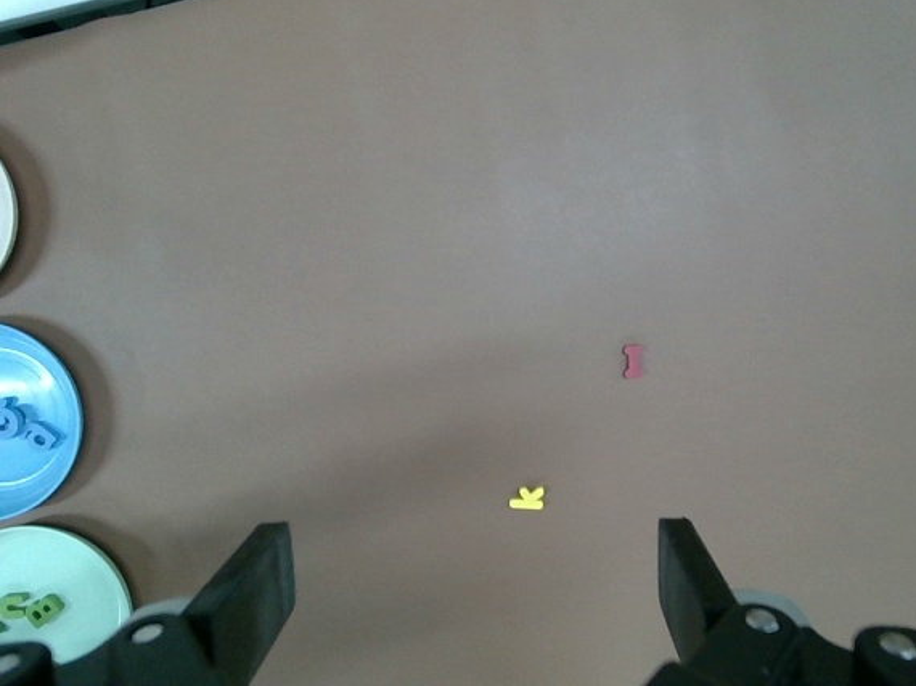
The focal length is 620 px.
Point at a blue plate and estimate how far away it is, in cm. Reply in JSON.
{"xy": [40, 405], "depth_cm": 61.6}
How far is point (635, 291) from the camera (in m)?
0.612
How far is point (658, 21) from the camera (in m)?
0.596
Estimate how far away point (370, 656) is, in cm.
63.6
